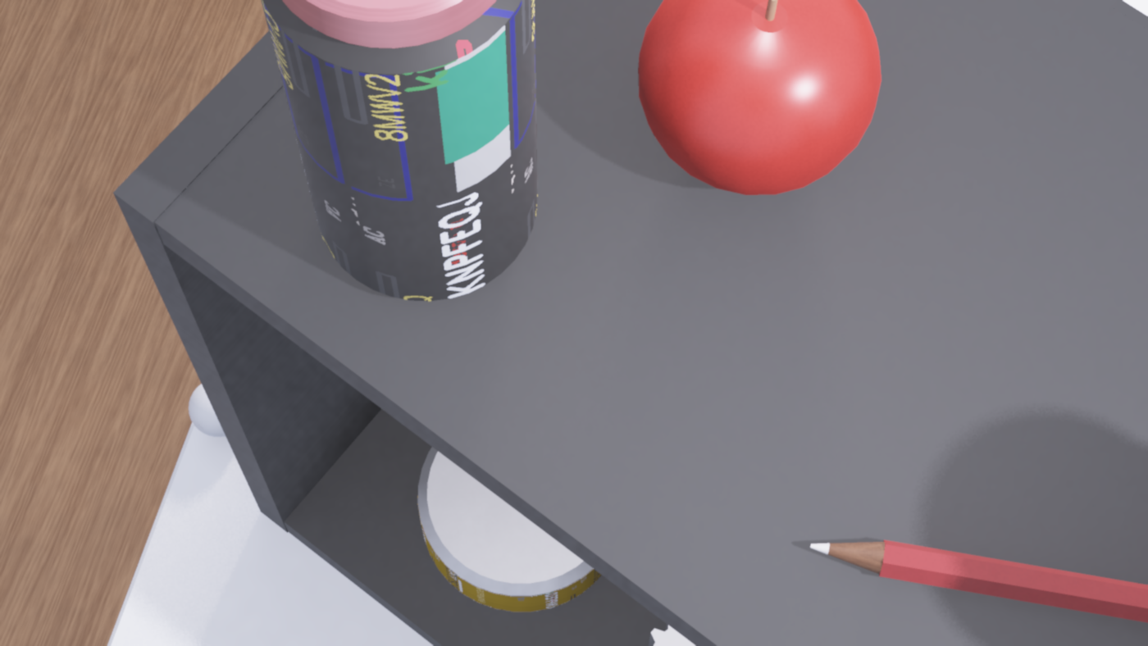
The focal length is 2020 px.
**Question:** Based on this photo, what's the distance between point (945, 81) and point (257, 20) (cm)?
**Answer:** 141.9cm

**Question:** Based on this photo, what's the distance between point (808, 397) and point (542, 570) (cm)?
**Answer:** 27.4cm

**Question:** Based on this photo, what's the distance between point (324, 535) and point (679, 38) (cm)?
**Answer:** 37.7cm

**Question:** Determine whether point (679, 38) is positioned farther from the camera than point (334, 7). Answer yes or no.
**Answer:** yes

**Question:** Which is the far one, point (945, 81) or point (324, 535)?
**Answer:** point (324, 535)

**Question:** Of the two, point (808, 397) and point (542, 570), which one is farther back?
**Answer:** point (542, 570)

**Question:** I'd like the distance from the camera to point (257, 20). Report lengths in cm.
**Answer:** 193.3cm

